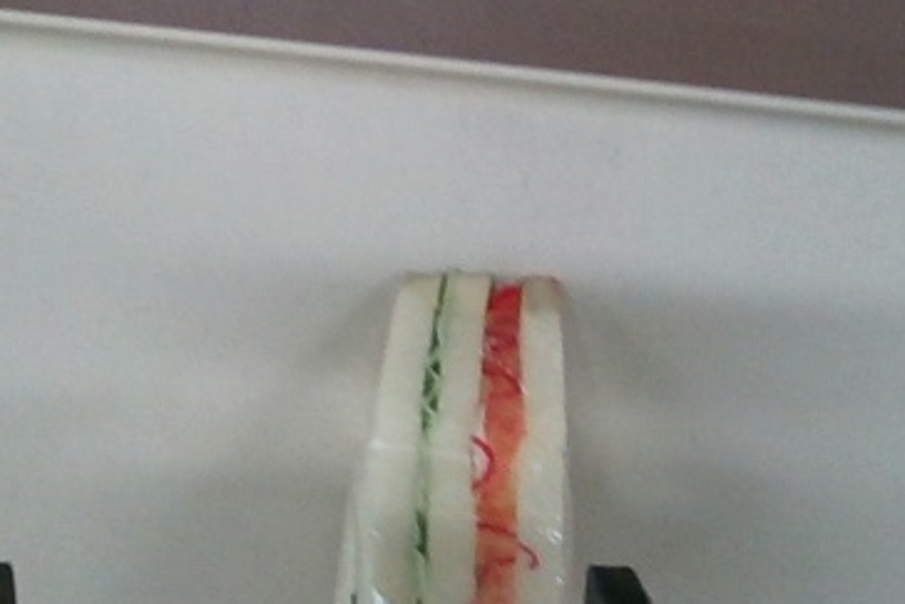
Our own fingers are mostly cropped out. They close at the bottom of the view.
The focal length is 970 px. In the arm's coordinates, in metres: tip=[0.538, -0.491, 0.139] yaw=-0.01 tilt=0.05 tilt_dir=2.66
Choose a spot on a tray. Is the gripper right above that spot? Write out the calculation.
Tray: at (75, 306)
Where the gripper would land: (357, 374)
Gap right in the image: about -0.087 m
Gap up in the image: about 0.021 m
Image right, in the arm's axes = (cos(yaw), sin(yaw)) = (cos(-0.01), sin(-0.01)) = (1.000, -0.010)
Image up, in the arm's axes = (-sin(yaw), cos(yaw)) = (0.010, 1.000)
Move = gap right * image right + gap up * image up = -0.087 * (1.000, -0.010) + 0.021 * (0.010, 1.000) = (-0.087, 0.022) m
Target = tip + move = (0.538, -0.491) + (-0.087, 0.022) = (0.451, -0.469) m
Length of the move = sqrt((-0.087)^2 + 0.022^2) = 0.090 m
Lined up (within 0.02 m)? 0.090 >= 0.02, so no
